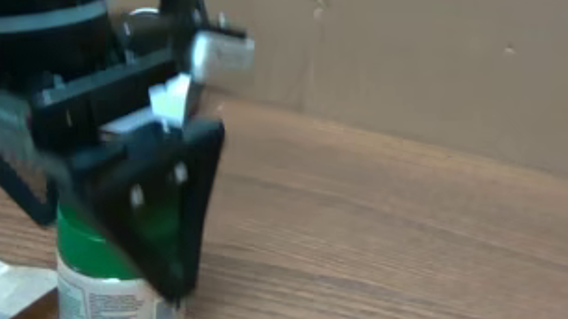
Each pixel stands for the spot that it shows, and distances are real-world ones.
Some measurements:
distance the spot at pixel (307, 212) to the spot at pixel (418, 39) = 22.3 centimetres
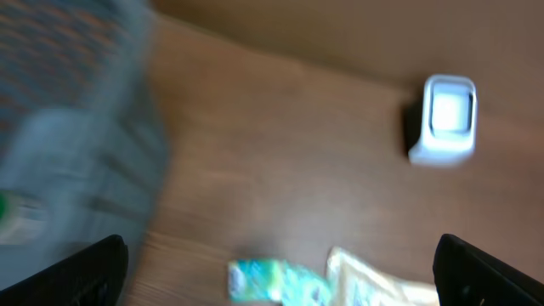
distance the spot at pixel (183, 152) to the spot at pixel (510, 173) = 58.9 centimetres
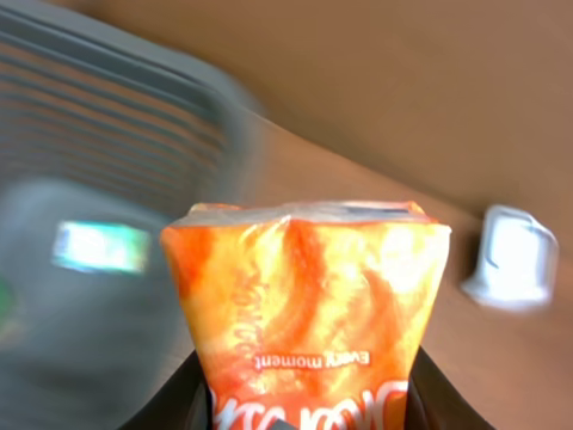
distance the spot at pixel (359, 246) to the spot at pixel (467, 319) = 59.3 centimetres
